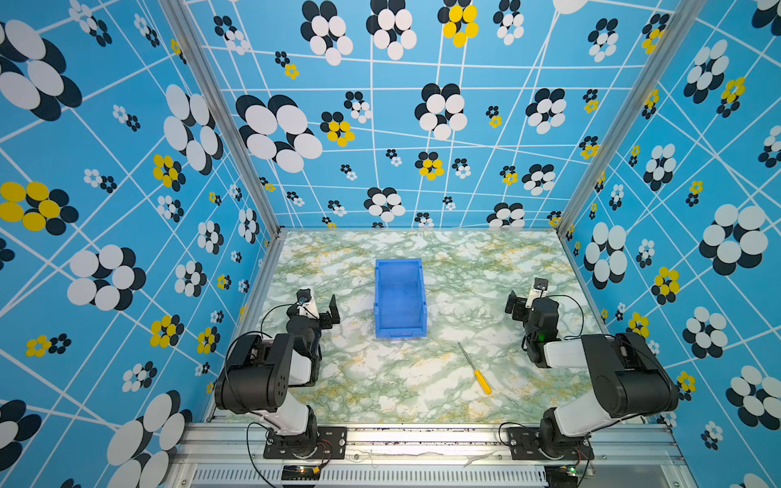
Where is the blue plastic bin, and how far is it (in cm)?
(399, 295), 102.7 cm
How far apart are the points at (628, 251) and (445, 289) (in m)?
0.569
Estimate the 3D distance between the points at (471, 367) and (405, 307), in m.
0.273
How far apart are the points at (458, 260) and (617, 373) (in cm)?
68.6
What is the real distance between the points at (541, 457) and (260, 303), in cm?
94.3
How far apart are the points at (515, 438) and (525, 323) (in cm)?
28.6
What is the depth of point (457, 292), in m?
1.040
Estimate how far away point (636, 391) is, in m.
0.448
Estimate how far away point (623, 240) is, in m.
0.930
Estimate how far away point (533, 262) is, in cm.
111.9
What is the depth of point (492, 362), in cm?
88.2
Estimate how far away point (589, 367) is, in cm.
51.2
